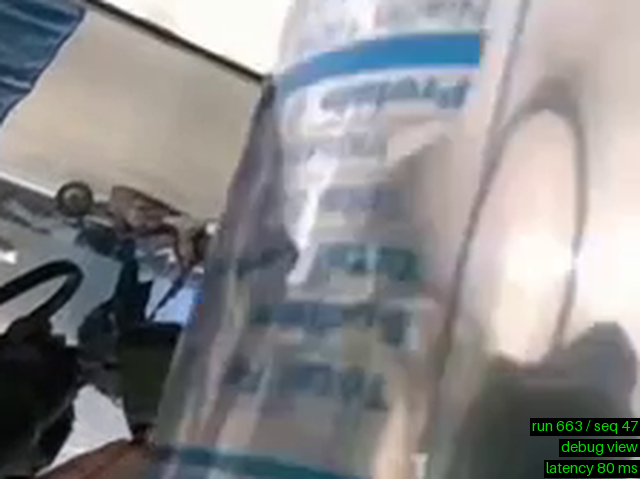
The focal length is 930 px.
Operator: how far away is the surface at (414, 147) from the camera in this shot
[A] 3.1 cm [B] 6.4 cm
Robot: B
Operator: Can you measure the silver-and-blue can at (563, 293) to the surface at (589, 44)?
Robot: 1.8 cm
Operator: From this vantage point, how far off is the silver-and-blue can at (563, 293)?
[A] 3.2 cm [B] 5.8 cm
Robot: B
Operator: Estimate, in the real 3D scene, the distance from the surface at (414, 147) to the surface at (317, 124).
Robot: 0.8 cm
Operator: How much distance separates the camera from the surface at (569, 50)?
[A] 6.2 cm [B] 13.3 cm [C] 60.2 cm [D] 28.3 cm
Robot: A
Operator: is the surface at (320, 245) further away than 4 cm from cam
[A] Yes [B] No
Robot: A
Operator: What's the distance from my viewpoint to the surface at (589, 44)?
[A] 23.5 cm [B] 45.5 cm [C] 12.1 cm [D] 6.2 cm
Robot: D
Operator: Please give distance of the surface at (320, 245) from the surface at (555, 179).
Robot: 1.7 cm
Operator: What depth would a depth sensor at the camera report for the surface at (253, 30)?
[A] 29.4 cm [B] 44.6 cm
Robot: A
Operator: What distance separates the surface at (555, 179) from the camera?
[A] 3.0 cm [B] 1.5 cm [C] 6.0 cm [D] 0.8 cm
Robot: C
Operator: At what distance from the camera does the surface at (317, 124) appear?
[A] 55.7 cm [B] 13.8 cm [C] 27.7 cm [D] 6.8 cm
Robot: D
